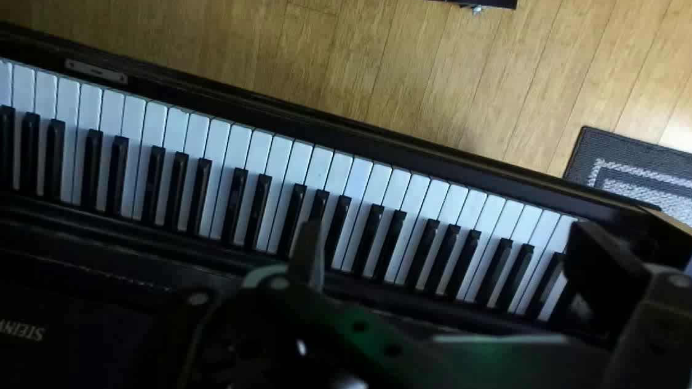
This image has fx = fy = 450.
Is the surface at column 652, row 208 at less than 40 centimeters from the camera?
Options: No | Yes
No
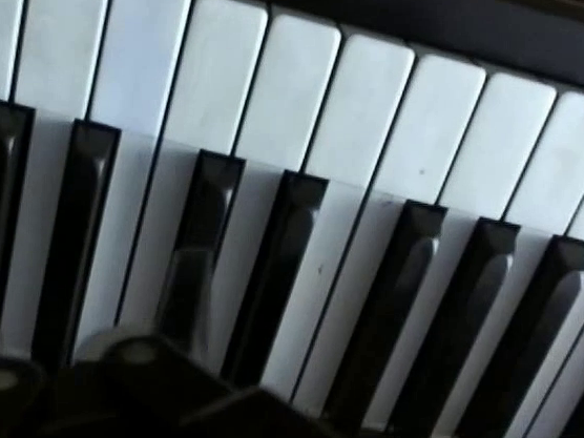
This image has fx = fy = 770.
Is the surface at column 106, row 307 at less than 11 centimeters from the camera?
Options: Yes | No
No
